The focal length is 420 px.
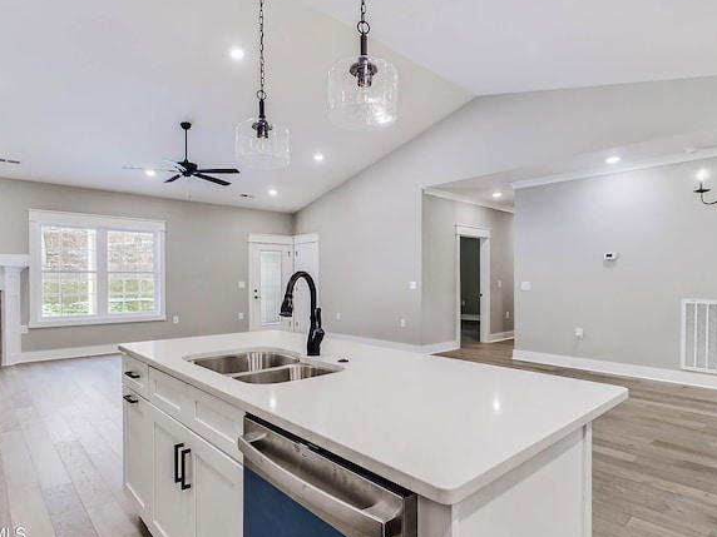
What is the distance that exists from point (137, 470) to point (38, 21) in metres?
3.53

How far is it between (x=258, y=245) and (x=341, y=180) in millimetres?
2269

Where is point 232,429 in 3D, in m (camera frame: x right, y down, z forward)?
(-0.39, 0.49, 1.29)

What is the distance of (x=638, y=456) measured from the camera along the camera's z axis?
2.86 metres

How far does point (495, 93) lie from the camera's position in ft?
17.1

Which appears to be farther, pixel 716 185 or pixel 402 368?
pixel 716 185

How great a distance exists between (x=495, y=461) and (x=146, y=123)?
17.4ft

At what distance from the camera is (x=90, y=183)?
6.36m

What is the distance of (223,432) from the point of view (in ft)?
4.38

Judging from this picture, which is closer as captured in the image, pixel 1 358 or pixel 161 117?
pixel 161 117

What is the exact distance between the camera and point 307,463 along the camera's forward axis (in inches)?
39.2

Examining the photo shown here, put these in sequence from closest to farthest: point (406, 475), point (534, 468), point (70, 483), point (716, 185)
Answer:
1. point (406, 475)
2. point (534, 468)
3. point (70, 483)
4. point (716, 185)

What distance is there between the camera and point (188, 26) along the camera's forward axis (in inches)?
143

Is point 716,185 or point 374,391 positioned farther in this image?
point 716,185

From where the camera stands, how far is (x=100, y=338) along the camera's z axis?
21.7 ft

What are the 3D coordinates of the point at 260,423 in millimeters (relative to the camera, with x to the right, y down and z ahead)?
(-275, 432, 1172)

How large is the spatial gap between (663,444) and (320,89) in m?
4.59

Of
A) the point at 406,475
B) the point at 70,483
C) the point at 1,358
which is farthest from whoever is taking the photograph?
the point at 1,358

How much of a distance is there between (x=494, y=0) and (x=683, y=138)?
8.12 feet

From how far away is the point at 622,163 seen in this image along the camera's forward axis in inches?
195

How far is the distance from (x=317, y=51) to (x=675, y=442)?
454 centimetres

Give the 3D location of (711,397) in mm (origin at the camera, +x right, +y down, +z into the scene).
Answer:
(3428, 1253, 4157)

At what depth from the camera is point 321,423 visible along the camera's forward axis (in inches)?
39.7
